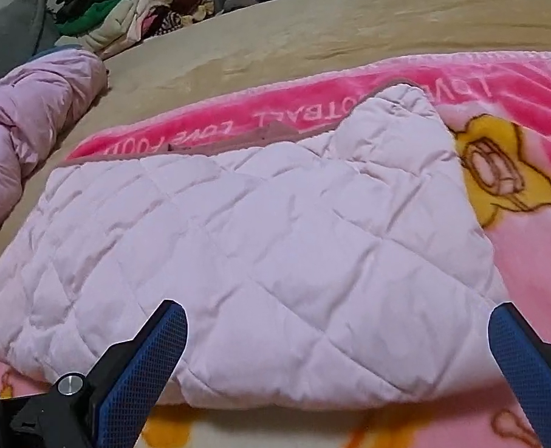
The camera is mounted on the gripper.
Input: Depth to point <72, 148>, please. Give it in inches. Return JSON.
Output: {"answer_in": 35.0}
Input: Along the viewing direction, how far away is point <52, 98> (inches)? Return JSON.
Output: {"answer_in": 35.5}
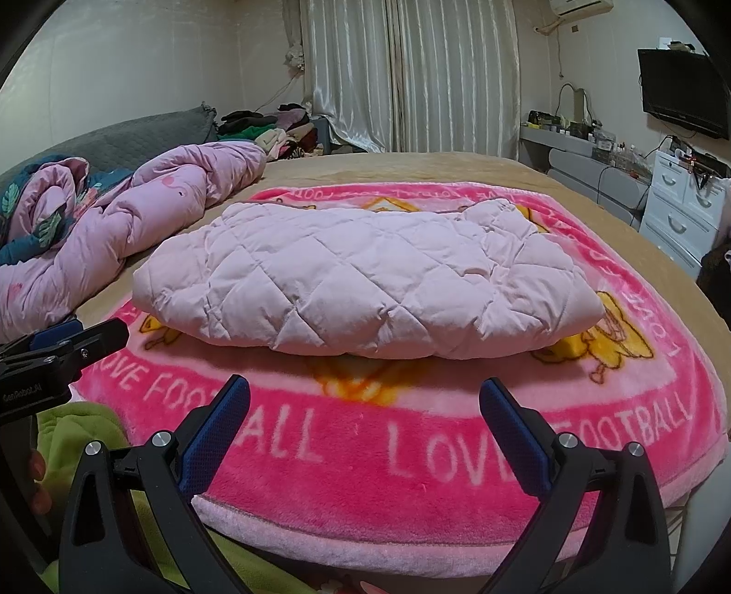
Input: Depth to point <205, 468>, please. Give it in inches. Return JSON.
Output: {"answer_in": 2.6}
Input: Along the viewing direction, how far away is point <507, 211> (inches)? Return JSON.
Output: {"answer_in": 15.6}
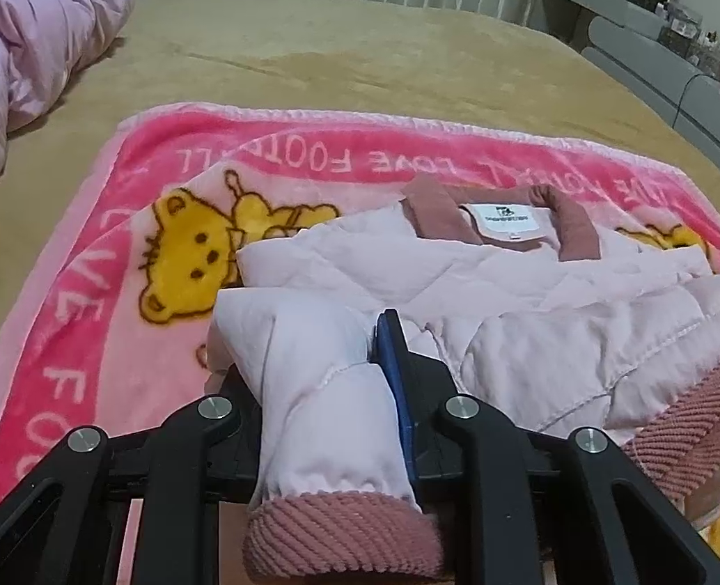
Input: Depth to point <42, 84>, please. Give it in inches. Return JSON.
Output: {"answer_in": 18.4}
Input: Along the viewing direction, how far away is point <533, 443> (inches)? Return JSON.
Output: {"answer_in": 3.2}
